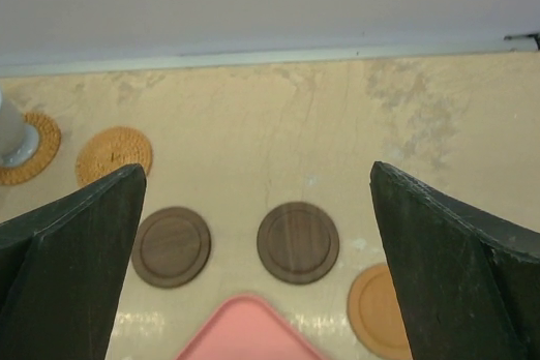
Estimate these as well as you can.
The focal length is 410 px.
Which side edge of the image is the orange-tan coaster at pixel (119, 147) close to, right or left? left
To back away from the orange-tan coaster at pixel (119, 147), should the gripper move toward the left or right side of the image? right
